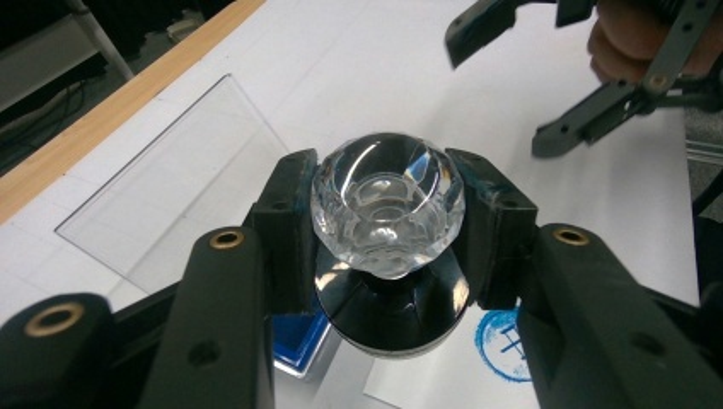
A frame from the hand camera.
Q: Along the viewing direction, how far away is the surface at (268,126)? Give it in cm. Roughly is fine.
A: Approximately 27cm.
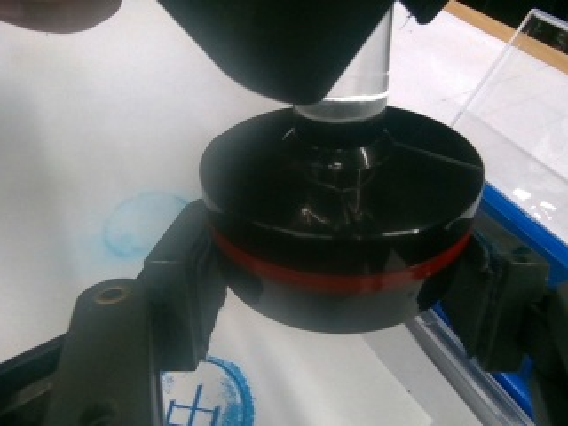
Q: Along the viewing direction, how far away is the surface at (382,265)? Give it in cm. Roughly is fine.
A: Approximately 6cm.
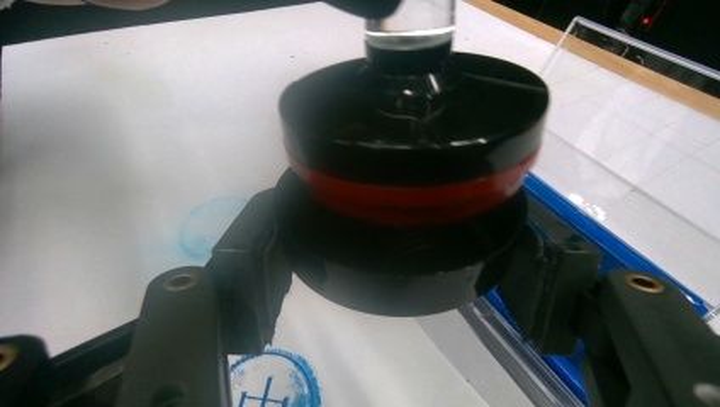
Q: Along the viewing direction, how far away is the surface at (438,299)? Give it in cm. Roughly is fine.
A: Approximately 7cm.
